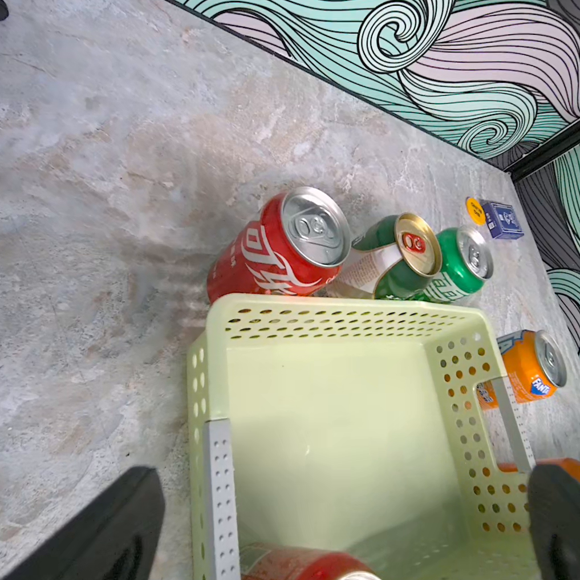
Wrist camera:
<question>How much space is there between your fingertips and the red can at column 288, row 252? Round it. Tell me briefly.</question>
<answer>The red can at column 288, row 252 is 6 inches away.</answer>
<question>Quick one: is the orange can at column 535, row 366 leftward of the tool tip?</question>
<answer>nope</answer>
<question>Where does the green can at column 462, row 276 sit, left or right, with respect to the gripper? Tell me briefly.</question>
<answer>I'd say right.</answer>
<question>Tell the distance of the fingers tips to the basket at column 352, row 461. Round it. Tell me briefly.</question>
<answer>The basket at column 352, row 461 is 10 inches away.</answer>
<question>how far do the fingers have to go forward to get to the orange can at column 535, row 366
Round it. Tell me briefly.</question>
<answer>9 inches more.</answer>
<question>Camera-to-green can at column 462, row 276 range? Round it. Tell me briefly.</question>
<answer>Estimated at 14 inches.</answer>
